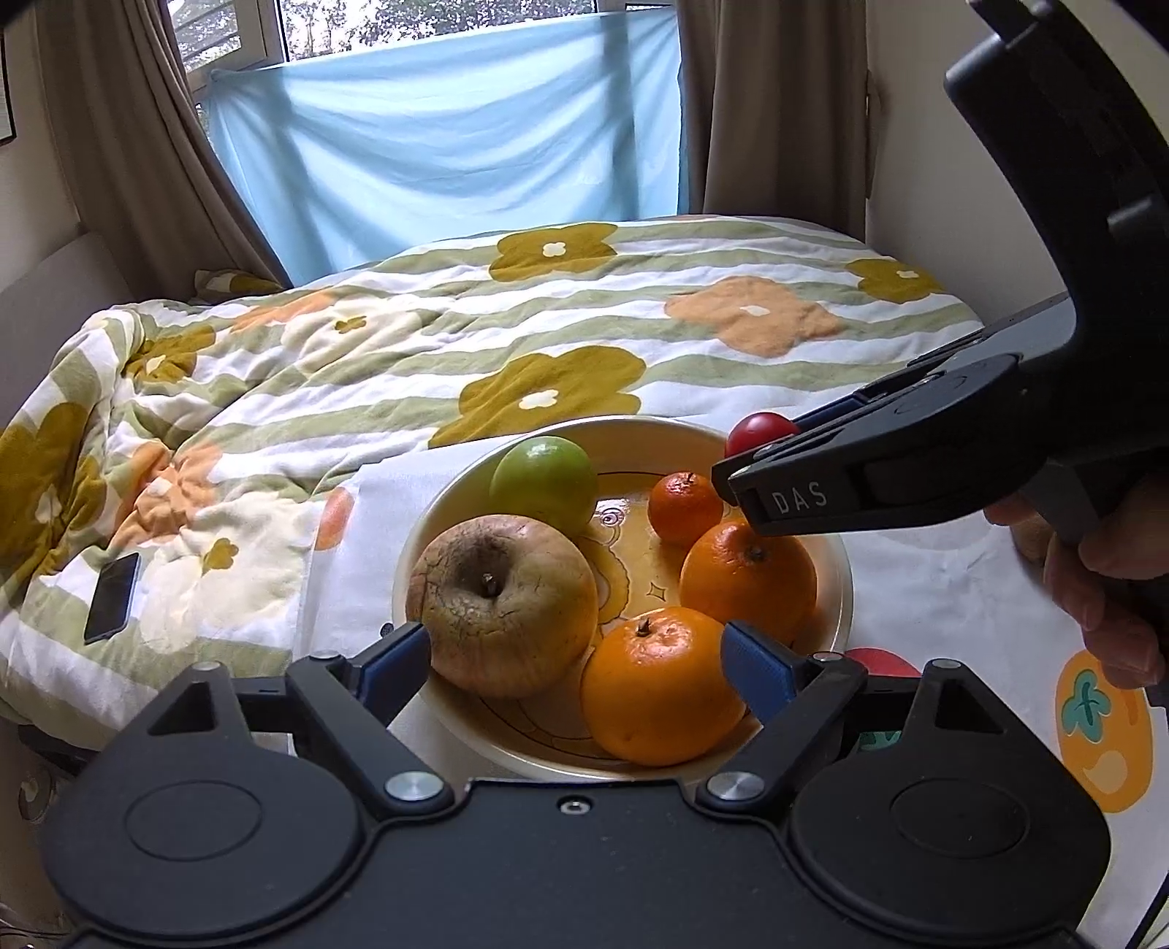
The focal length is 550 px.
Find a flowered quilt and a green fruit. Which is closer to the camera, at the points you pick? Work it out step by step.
Flowered quilt: pixel (512, 344), depth: about 80.2 cm
Green fruit: pixel (545, 475), depth: about 24.6 cm
Comparison: 24.6 < 80.2
Closer: green fruit
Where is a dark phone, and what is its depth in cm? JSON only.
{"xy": [112, 597], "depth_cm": 49.8}
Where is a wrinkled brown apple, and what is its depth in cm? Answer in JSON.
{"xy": [505, 603], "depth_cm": 18.1}
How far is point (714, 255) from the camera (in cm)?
96.3
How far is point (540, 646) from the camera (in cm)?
17.7
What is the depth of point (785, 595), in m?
0.197
